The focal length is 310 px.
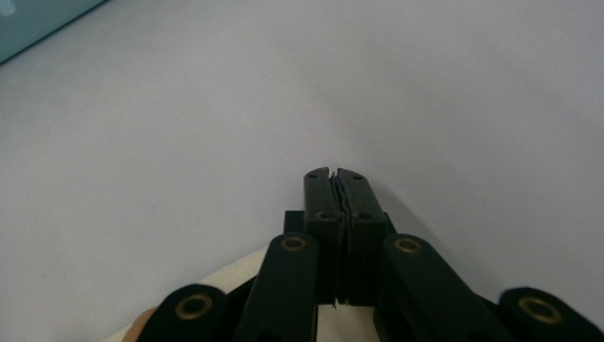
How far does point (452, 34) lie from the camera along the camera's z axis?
132 mm

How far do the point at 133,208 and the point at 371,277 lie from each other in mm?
98

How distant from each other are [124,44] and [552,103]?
191 millimetres

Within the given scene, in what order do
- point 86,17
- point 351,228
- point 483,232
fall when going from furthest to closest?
point 86,17
point 483,232
point 351,228

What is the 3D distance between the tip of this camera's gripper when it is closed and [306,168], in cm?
1.3

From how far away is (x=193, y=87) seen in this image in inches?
5.50

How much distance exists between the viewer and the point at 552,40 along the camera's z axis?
4.96 inches

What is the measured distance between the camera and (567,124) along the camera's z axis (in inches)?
4.49

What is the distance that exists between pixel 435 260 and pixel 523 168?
7.2cm

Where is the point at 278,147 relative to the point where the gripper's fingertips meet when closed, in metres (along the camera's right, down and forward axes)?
(-0.018, -0.016, 0.013)

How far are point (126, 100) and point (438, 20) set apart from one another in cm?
14.5

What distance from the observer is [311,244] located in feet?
0.232

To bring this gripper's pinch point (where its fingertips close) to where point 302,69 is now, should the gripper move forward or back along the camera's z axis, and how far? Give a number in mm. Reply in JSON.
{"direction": "forward", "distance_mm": 23}

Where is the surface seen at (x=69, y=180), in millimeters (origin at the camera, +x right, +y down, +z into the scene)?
(-100, 4, 132)

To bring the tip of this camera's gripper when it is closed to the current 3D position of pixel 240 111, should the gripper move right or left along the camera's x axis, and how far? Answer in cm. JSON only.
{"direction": "left", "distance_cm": 3.5}

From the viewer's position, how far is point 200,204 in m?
0.121

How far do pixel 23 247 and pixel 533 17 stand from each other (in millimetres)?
232

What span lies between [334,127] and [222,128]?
0.153 ft

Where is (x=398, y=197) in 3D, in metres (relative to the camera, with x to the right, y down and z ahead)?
(0.035, 0.010, 0.113)

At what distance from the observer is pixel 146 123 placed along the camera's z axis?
137 mm

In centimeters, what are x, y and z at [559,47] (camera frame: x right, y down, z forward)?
(10.4, -5.0, 12.5)

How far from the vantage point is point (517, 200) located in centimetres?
10.8

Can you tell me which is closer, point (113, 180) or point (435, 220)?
point (435, 220)

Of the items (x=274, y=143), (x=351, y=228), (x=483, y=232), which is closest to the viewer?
(x=351, y=228)

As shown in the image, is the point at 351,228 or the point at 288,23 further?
the point at 288,23

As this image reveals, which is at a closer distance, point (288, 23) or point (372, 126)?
point (372, 126)

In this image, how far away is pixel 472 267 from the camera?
103mm
